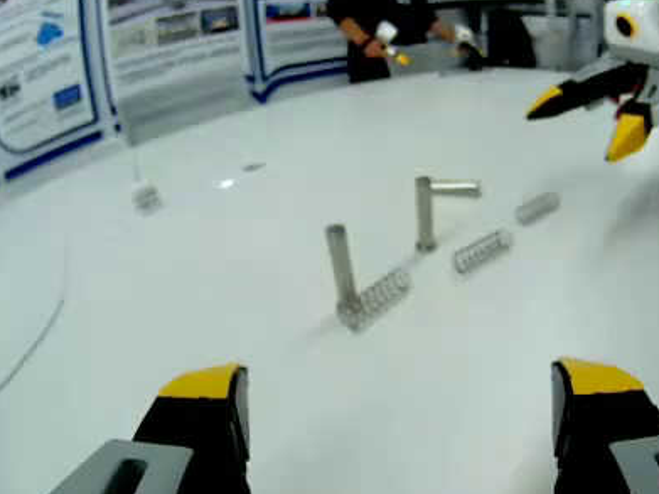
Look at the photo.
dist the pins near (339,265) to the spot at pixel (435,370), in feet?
0.3 feet
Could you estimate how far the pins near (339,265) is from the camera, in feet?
0.7 feet
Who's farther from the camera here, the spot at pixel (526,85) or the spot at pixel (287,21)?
the spot at pixel (287,21)
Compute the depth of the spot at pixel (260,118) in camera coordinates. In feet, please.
2.9 feet
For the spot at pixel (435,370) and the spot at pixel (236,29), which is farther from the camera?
the spot at pixel (236,29)
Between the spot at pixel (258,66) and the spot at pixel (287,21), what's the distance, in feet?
1.3 feet
